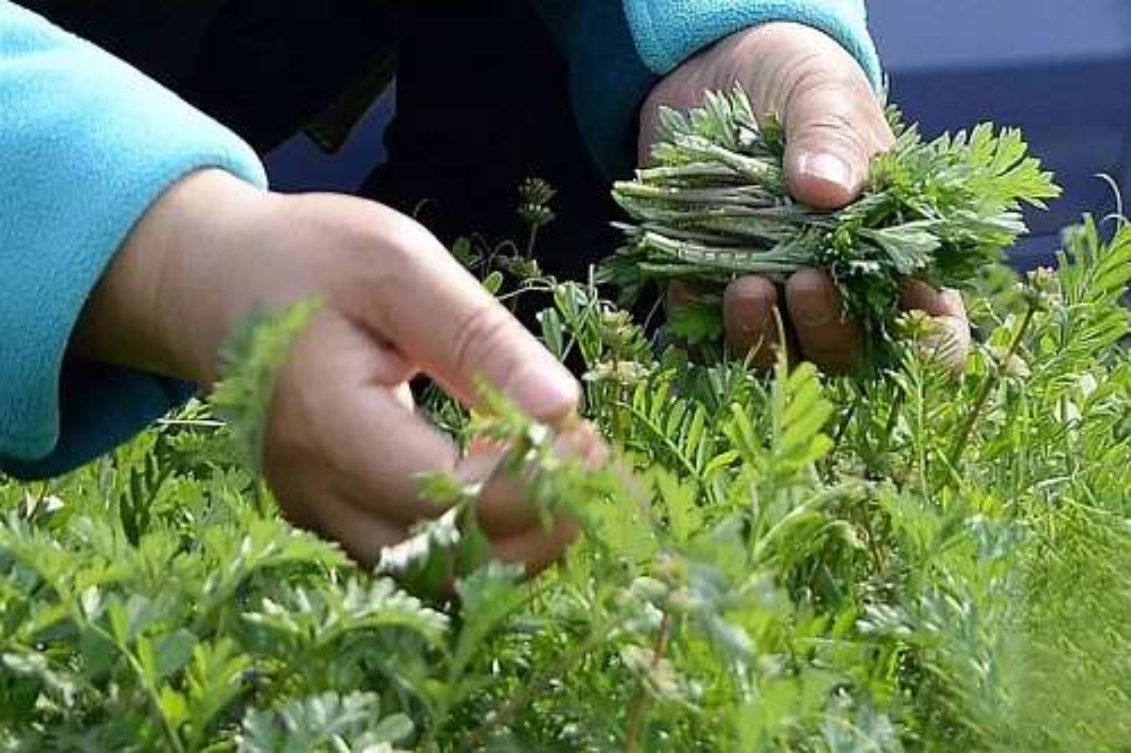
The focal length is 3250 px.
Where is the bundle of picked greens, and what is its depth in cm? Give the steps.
Position in the image: (779, 234)
Opposite edges: (620, 224), (1055, 193)
Apparent size = sqrt((1055 - 620)**2 + (224 - 193)**2) = 436 px
True size ~ 13.0 cm
Depth = focal length * true size / apparent size = 3250 * 13.0 / 436 = 96.9 cm
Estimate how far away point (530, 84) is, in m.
1.360
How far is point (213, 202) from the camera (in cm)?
79.9
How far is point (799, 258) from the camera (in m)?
0.973
